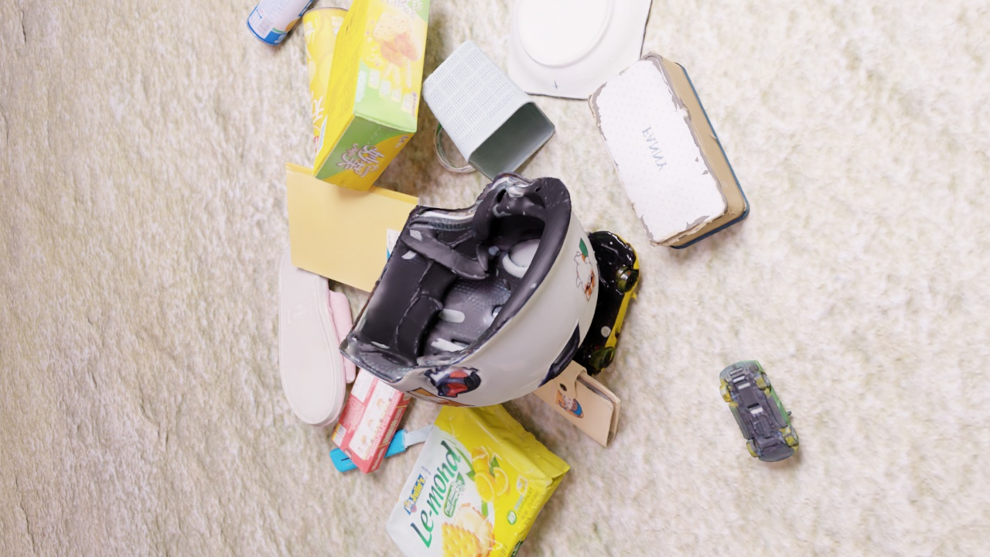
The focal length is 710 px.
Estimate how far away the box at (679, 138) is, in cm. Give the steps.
Edge pixels: (627, 67), (706, 236)
Actual size ≈ 17.3 cm
Size in pixels = sqrt((706 - 627)^2 + (236 - 67)^2) = 187 px
Depth = focal length * actual size / size in pixels = 710 * 17.3 / 187 = 65.7 cm
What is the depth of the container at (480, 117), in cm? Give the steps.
Edge pixels: (435, 68), (529, 160)
Actual size ≈ 13.8 cm
Size in pixels = sqrt((529 - 435)^2 + (160 - 68)^2) = 132 px
Depth = focal length * actual size / size in pixels = 710 * 13.8 / 132 = 74.2 cm
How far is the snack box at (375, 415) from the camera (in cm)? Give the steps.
Edge pixels: (382, 381), (340, 471)
Actual size ≈ 12.7 cm
Size in pixels = sqrt((382 - 340)^2 + (471 - 381)^2) = 99 px
Depth = focal length * actual size / size in pixels = 710 * 12.7 / 99 = 91.1 cm
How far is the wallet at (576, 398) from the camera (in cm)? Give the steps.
Edge pixels: (539, 387), (611, 442)
Actual size ≈ 9.3 cm
Size in pixels = sqrt((611 - 539)^2 + (442 - 387)^2) = 91 px
Depth = focal length * actual size / size in pixels = 710 * 9.3 / 91 = 72.6 cm
